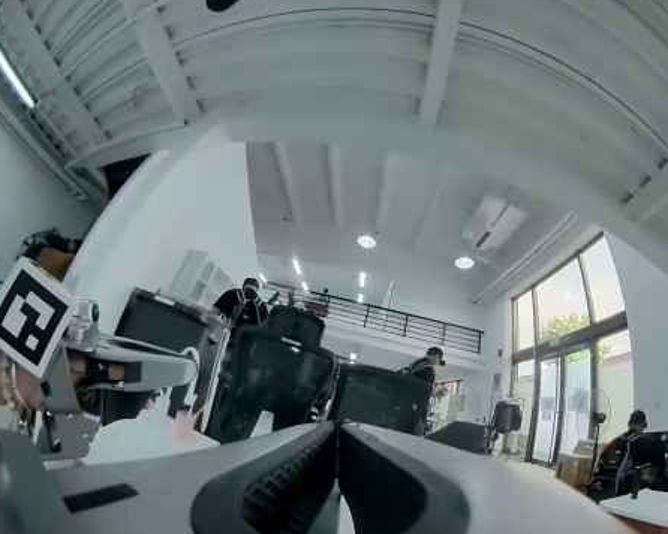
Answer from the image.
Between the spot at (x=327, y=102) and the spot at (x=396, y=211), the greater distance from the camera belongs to the spot at (x=396, y=211).
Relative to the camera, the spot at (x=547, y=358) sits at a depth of 3.61 m.
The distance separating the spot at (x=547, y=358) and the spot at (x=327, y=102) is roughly 6.19 m.
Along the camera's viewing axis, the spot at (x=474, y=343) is 6.07 m out.
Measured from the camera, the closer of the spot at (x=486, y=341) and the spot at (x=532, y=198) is the spot at (x=532, y=198).
